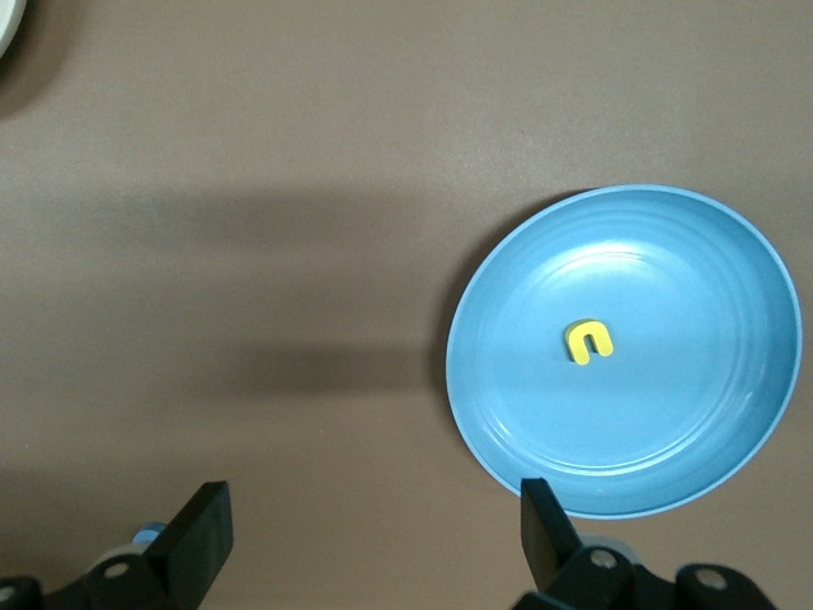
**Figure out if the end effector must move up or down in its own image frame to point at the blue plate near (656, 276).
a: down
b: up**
b: up

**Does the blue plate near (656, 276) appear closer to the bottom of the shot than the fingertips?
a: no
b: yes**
a: no

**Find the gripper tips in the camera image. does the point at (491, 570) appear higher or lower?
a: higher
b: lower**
b: lower

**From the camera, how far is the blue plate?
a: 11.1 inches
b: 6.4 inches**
a: 11.1 inches

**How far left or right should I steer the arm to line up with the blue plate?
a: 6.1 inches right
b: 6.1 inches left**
a: 6.1 inches right

